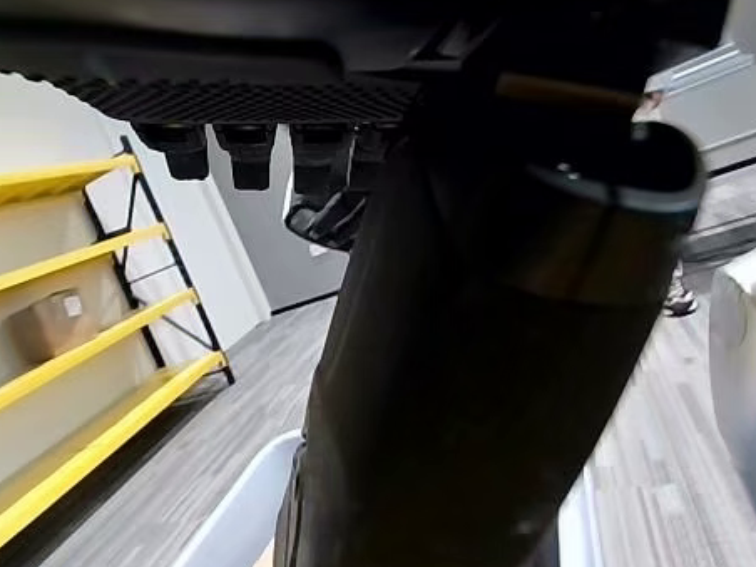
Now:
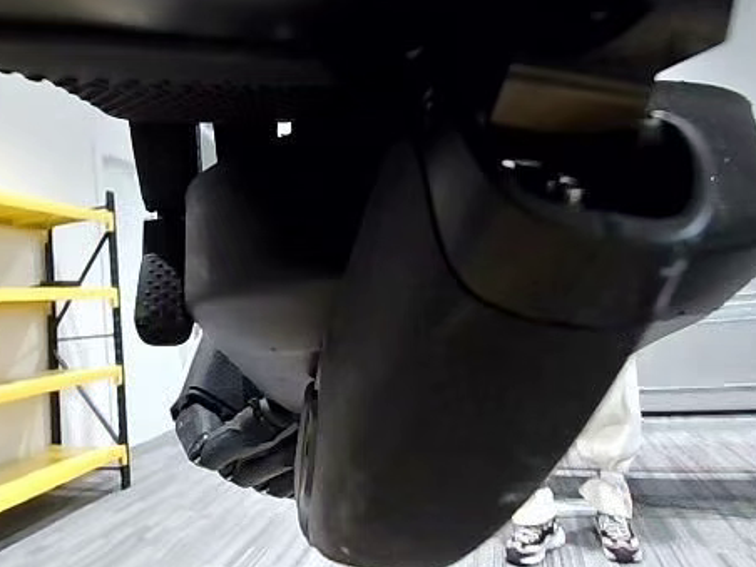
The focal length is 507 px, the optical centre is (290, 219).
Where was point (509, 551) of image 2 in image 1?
hidden
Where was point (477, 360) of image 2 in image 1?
on the gripper
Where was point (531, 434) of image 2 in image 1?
on the gripper
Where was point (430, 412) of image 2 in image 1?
on the gripper
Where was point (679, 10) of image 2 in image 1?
on the gripper
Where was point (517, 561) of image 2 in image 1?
hidden
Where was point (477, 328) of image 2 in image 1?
on the gripper
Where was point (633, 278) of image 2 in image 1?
on the gripper
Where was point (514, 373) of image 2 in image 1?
on the gripper
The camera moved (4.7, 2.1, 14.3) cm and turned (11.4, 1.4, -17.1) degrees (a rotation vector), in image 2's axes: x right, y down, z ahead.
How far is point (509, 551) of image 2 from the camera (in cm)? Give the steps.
In image 1: hidden, so can't triangulate
Estimated depth ~ 115.8 cm
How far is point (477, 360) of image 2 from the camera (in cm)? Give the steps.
In image 1: it moves with the camera, so can't triangulate
Estimated depth ~ 7.0 cm
